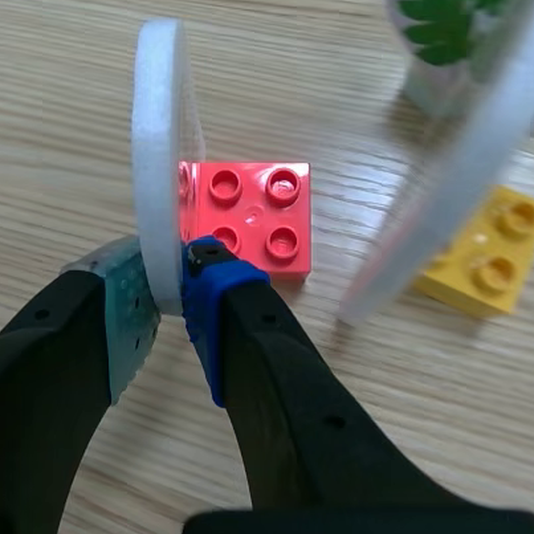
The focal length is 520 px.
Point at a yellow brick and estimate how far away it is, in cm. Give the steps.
Position in the image: (481, 270)
Endpoints: (458, 308), (508, 189)
Size in the image = √((508 − 458)² + (308 − 189)²) = 129 px
Actual size ≈ 3.5 cm
Distance from the camera = focal length × actual size / size in the image = 520 × 3.5 / 129 = 14.1 cm
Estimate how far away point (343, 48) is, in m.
0.179
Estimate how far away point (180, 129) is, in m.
0.097
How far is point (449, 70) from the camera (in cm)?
13.4
